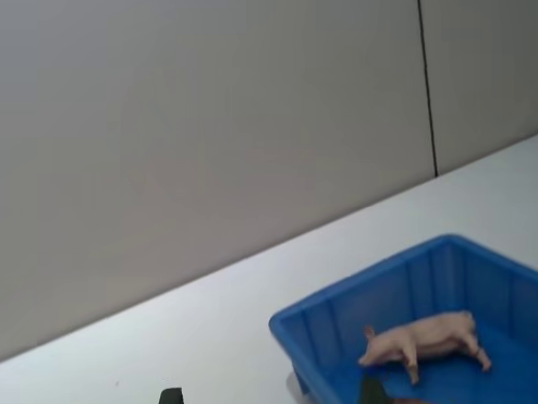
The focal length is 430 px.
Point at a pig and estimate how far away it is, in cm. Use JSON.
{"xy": [448, 332], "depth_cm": 31.0}
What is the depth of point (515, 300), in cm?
30.2
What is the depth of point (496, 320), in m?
0.327
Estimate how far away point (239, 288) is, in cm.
50.2
